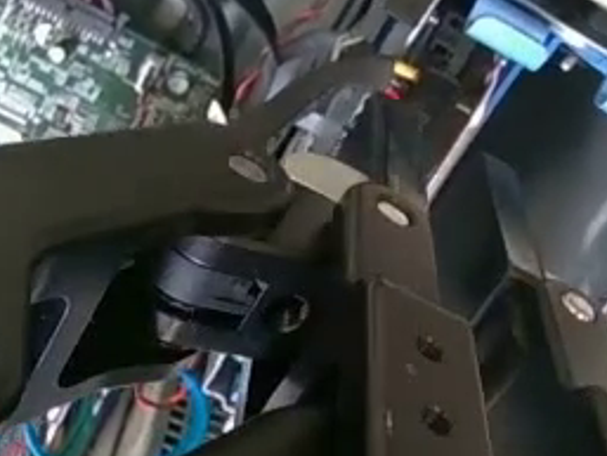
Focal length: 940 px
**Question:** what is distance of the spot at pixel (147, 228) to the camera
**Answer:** About 3.9 inches from the camera.

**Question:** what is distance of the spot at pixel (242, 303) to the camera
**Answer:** About 4.4 inches from the camera.

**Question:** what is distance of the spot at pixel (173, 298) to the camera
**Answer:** About 4.3 inches from the camera.

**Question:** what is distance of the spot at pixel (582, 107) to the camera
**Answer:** About 10.4 inches from the camera.

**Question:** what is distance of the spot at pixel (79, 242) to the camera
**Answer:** About 3.6 inches from the camera.

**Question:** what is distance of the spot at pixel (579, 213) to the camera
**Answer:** About 9.5 inches from the camera.

